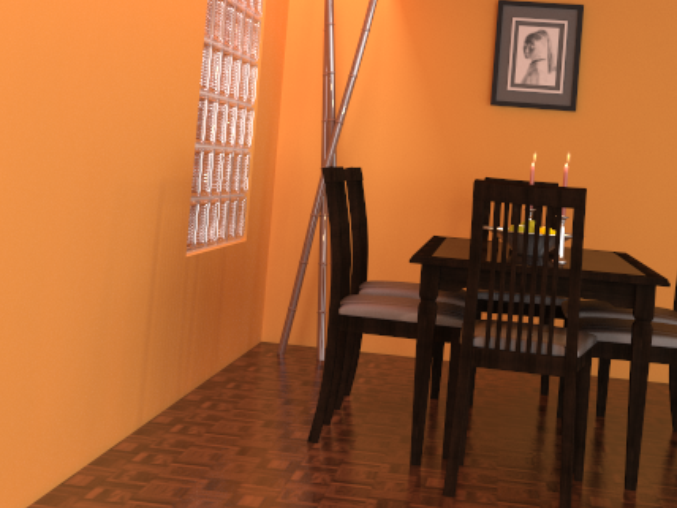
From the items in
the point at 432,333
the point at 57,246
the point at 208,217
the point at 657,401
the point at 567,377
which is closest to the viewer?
the point at 57,246

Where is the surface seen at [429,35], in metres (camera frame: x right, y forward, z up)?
(0.40, 6.05, 0.95)

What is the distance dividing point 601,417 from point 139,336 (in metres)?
1.82

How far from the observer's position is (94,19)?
3.26m

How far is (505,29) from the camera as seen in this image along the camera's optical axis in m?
5.99

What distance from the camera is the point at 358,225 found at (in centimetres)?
467

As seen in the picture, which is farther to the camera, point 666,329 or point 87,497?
point 666,329

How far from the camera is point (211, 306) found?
197 inches

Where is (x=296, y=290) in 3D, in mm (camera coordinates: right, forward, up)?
(-175, 5844, -147)

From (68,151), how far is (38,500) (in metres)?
0.79

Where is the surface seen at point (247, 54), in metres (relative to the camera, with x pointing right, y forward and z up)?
(-0.35, 5.30, 0.76)

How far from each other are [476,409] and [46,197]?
2303 mm

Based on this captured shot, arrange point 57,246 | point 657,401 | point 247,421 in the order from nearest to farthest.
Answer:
point 57,246, point 247,421, point 657,401

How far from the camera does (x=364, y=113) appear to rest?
6097mm

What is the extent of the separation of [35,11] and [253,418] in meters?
1.90

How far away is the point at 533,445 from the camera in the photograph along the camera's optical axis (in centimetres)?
439

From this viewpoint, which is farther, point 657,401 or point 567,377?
point 657,401

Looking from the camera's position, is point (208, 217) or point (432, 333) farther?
point (208, 217)

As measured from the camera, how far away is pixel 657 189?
19.6 ft

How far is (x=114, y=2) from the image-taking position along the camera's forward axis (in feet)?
11.2

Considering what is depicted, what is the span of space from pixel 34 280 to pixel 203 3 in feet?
5.38

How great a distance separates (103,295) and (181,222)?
84cm

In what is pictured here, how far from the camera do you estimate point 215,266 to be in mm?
5024
